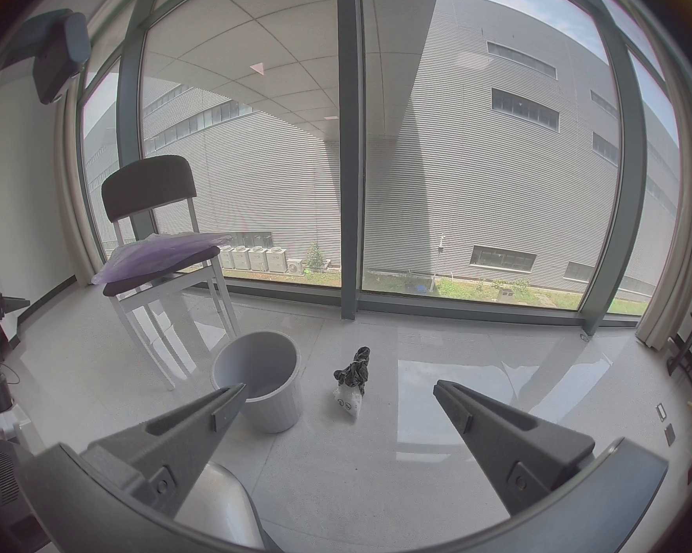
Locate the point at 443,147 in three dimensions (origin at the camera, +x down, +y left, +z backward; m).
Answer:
(-0.511, -0.387, -0.686)

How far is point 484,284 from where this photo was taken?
0.899m

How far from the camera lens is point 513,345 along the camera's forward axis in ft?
2.435

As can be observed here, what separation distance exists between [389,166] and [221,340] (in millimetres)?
1034

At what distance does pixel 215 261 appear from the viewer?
0.582m

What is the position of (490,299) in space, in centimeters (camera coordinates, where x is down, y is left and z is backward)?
(11.0, -75.1, -92.4)

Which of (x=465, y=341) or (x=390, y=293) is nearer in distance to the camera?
(x=465, y=341)

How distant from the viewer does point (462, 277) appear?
0.912 m

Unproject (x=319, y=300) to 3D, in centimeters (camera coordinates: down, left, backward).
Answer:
(12.2, 13.7, -103.6)

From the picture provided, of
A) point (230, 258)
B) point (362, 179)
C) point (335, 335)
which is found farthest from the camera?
point (230, 258)

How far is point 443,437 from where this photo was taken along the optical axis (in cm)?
45.3

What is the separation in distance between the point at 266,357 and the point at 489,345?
0.896 metres

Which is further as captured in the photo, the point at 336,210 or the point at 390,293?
the point at 390,293

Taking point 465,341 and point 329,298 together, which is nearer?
point 465,341

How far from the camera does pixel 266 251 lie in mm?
1059

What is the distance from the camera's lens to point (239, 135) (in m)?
0.793

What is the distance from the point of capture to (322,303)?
104.0 centimetres

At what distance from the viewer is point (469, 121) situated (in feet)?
2.011

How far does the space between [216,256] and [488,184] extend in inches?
41.89

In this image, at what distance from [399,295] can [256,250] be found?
0.807 metres

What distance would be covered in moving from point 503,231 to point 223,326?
1.379m

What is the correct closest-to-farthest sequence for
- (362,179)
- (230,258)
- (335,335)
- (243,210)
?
(362,179), (335,335), (243,210), (230,258)

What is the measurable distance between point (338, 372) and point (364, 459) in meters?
0.263
